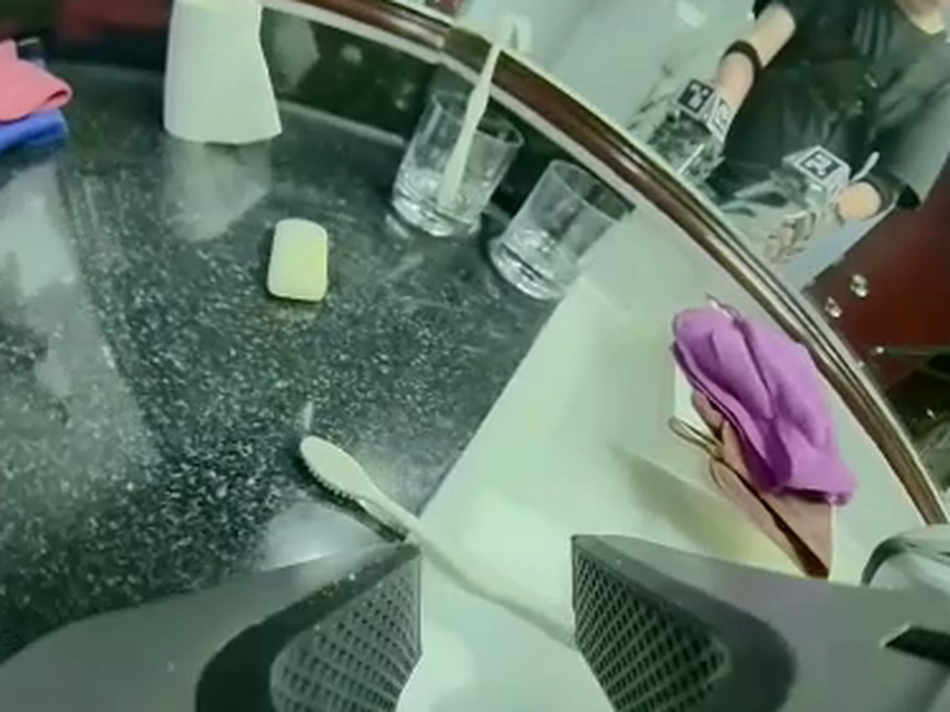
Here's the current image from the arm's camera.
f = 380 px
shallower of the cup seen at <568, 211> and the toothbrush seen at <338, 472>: toothbrush
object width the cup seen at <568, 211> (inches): 2
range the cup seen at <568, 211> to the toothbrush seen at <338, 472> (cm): 22
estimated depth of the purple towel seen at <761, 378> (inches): 9
